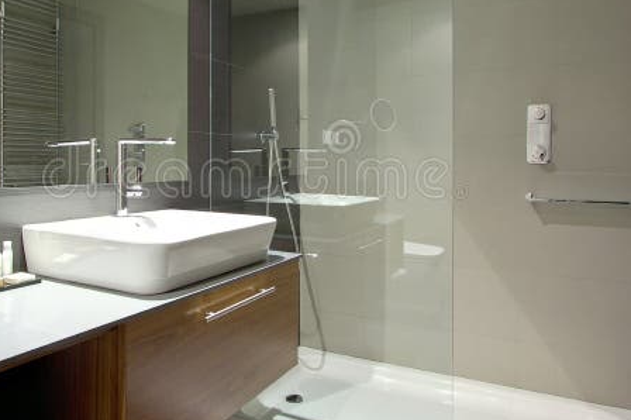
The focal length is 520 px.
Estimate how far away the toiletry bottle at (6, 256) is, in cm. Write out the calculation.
Opposite edges: (7, 240), (7, 275)
Actual span ≈ 9.6 cm
Apparent span = 275 − 240 = 35 px
Distance = focal length × actual span ÷ apparent span = 520 × 9.6 ÷ 35 = 142.6 cm
